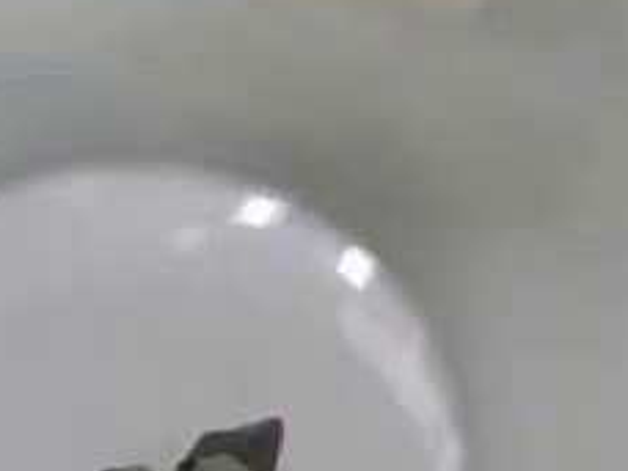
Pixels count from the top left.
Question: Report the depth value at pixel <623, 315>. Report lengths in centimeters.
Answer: about 49.7 cm

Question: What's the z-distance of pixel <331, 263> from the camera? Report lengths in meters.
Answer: about 0.434 m

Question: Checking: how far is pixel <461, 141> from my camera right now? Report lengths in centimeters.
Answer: about 47.3 cm

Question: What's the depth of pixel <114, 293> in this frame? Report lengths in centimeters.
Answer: about 42.7 cm

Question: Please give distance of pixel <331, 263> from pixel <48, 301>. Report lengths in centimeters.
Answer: about 12.7 cm

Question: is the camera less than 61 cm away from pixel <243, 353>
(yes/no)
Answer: yes

